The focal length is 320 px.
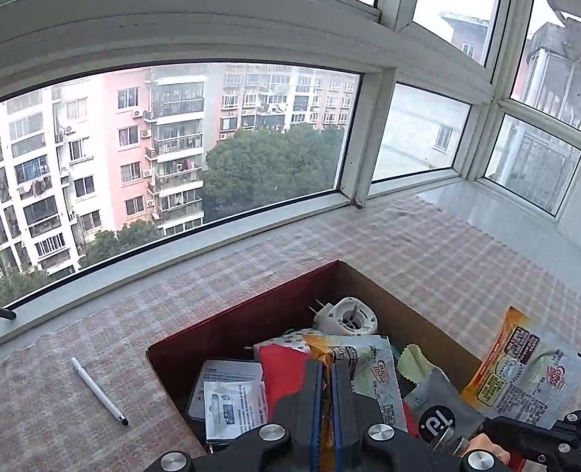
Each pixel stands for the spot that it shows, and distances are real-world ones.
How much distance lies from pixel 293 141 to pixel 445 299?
0.404 meters

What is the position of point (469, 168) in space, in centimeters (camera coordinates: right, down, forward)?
(71.8, -30.4, 114.5)

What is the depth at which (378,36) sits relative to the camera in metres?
0.490

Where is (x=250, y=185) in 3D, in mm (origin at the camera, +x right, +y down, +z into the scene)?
(-75, -94, 589)

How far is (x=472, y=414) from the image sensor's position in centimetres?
22.7

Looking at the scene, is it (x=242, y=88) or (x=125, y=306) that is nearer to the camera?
(x=125, y=306)

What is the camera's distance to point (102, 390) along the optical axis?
28.7cm

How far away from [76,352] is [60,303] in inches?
3.57

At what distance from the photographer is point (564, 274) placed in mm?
626

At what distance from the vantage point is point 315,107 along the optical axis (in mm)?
592

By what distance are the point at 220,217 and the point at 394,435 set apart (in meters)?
0.538

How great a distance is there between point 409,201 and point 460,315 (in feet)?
1.451

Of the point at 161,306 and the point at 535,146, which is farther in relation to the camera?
the point at 535,146

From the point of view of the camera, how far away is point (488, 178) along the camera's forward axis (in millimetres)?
1151

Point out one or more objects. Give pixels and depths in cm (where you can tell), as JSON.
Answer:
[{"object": "flat white-and-orange printed coffee sachet", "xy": [374, 375]}, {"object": "open red cardboard box", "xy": [249, 316], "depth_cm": 31.8}, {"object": "white round plug adapter", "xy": [348, 316], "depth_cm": 34.1}, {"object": "yellow-green cloth", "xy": [412, 361], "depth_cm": 28.6}, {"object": "white pen", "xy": [98, 390], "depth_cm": 27.8}]

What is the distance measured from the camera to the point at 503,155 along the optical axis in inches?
42.14

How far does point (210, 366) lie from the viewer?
0.931ft

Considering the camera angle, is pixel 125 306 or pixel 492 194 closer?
pixel 125 306
